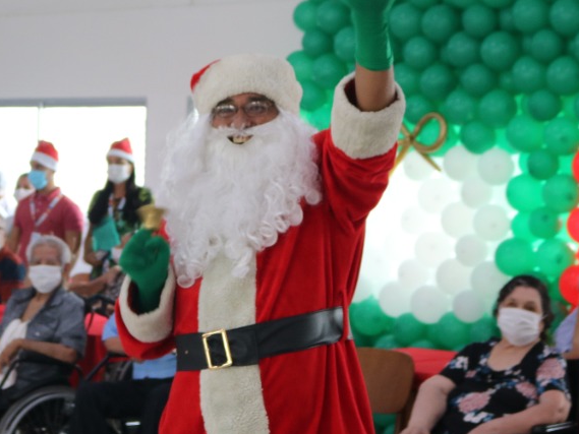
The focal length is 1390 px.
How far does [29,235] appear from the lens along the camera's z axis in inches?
315

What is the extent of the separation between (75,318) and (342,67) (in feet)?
7.18

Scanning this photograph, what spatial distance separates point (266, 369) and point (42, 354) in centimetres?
308

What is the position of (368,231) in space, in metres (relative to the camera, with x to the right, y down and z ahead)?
(0.42, 0.08, 7.40)

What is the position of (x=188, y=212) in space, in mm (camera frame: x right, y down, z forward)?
(-200, -8, 2756)

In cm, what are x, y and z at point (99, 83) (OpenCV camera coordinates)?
(-125, -87, 911)

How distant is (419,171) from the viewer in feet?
23.4

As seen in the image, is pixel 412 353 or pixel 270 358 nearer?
pixel 270 358

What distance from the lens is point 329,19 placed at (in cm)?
710

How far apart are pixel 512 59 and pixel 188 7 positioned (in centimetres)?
268

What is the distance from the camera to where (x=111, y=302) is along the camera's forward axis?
19.4 feet

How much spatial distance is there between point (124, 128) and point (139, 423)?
405 centimetres

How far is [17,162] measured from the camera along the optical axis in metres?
9.67

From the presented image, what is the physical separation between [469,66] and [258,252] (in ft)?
14.0

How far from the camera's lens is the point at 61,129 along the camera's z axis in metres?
9.39

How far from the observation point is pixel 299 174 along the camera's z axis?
8.68 feet

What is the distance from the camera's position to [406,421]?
204 inches

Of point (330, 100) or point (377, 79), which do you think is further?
point (330, 100)

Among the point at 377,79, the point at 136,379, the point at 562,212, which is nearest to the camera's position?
the point at 377,79

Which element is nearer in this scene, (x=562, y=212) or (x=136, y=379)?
(x=136, y=379)

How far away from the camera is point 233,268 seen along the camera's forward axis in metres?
2.66

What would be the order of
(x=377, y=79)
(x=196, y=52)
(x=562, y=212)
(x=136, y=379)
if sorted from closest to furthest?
1. (x=377, y=79)
2. (x=136, y=379)
3. (x=562, y=212)
4. (x=196, y=52)

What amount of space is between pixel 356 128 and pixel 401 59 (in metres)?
4.56
